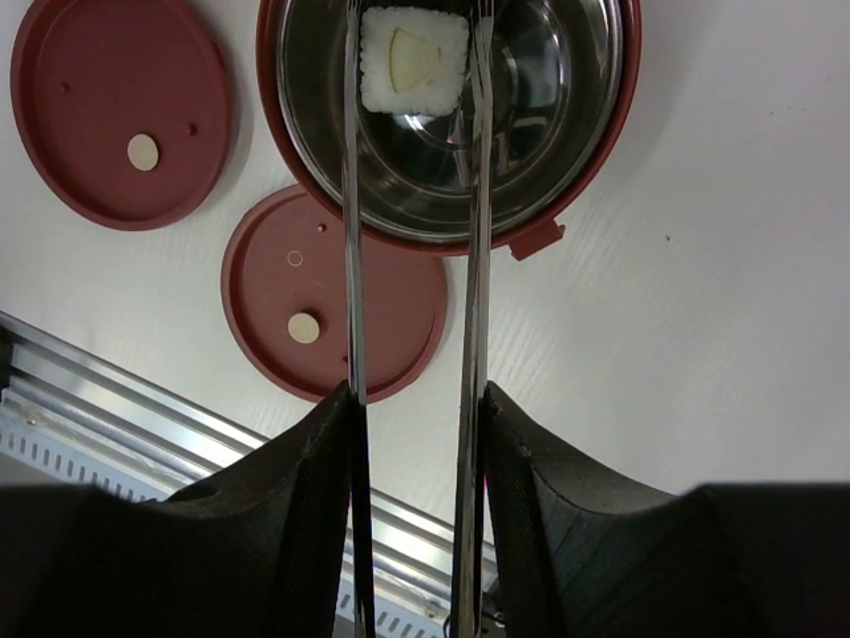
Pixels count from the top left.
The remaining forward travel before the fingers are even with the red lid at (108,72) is 22.9 centimeters.
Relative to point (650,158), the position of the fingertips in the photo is lower.
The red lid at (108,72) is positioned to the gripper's left.
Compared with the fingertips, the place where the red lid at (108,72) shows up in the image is higher.
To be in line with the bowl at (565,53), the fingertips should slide 6.5 centimeters to the right.
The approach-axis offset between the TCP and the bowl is 15.3 centimeters.
